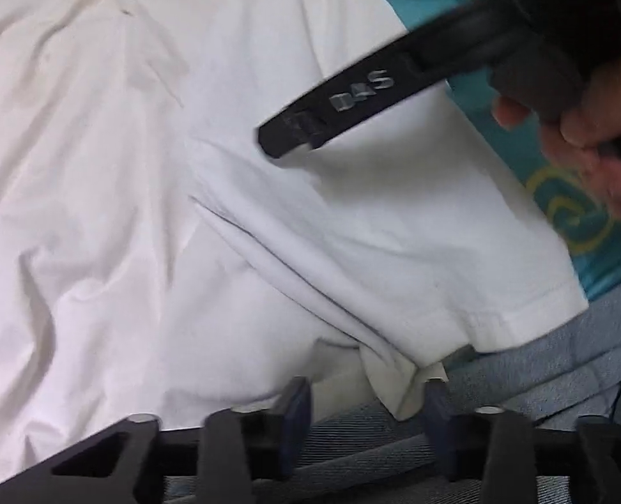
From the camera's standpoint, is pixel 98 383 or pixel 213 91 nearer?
pixel 98 383

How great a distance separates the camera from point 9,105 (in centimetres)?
27.1

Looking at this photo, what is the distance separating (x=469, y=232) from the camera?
0.796 ft

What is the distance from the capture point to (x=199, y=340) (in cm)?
22.0

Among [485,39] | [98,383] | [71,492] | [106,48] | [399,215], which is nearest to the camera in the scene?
[71,492]

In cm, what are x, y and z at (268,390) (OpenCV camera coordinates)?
(-2.0, 6.3, 21.2)

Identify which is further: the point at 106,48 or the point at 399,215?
the point at 106,48

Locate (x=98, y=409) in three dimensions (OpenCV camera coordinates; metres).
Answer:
(-0.106, 0.075, 0.210)

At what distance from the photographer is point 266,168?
251mm

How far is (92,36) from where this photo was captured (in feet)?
0.963

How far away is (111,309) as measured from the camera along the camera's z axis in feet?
0.754

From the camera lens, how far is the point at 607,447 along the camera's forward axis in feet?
0.232

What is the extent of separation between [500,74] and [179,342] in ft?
0.594

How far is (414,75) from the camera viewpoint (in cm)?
15.4

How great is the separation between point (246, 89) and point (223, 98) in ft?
0.049

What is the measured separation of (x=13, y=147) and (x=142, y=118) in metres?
0.092

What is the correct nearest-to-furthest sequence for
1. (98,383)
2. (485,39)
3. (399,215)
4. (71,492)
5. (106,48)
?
(71,492)
(485,39)
(98,383)
(399,215)
(106,48)

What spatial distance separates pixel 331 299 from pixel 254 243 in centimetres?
4.8

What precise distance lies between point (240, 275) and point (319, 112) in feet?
0.299

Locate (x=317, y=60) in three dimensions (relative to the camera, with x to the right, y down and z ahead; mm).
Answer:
(2, -120, 284)

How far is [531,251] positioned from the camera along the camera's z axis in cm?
24.1

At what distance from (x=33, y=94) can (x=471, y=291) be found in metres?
0.306

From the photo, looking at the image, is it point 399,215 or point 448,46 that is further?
point 399,215
